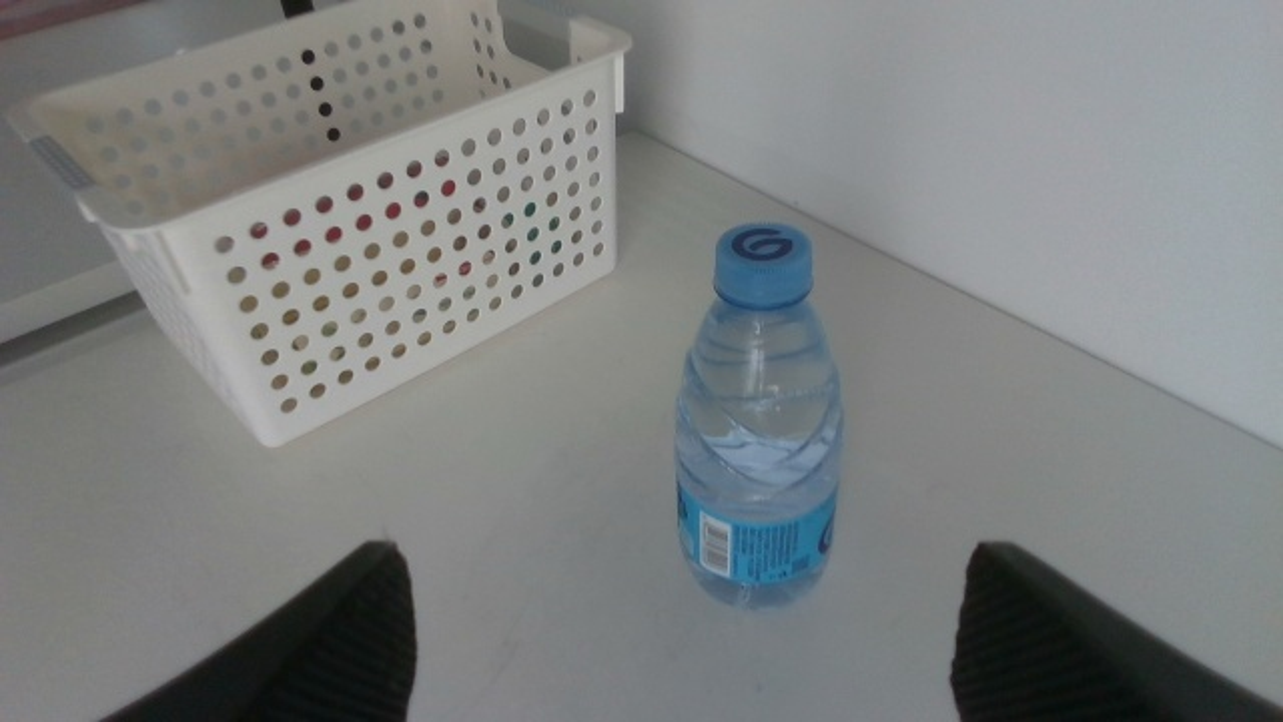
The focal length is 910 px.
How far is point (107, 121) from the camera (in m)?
0.49
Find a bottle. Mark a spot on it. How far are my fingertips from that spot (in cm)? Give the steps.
Where the fingertips would meet: at (692, 602), depth ≈ 11.9 cm
Bottle: at (758, 434), depth ≈ 31.0 cm
Forward = object depth - fingertip depth = 31.0 - 11.9 = 19.1 cm
Right of the fingertips ≈ 3.3 cm
Down from the fingertips ≈ -0.6 cm
Straight-line distance = √(forward² + right² + down²) = √(19.1² + 3.3² + (-0.6)²) = 19.4 cm
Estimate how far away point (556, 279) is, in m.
0.55
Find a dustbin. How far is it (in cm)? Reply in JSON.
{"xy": [381, 221], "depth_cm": 43.9}
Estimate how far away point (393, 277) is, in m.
0.46
